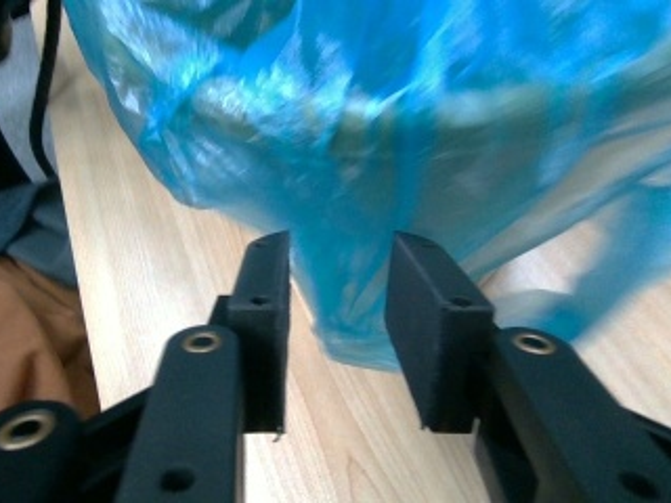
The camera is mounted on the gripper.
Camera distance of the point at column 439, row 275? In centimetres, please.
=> Around 8.6 centimetres.
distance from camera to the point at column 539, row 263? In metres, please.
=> That's 0.286 metres.
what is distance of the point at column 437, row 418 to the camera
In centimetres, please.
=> The point at column 437, row 418 sits about 8.2 centimetres away.
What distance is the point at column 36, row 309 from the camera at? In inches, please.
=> I'd estimate 12.3 inches.
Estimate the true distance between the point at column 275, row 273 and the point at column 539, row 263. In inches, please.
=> I get 9.5 inches.
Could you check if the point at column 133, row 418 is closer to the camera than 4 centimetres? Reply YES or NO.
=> NO
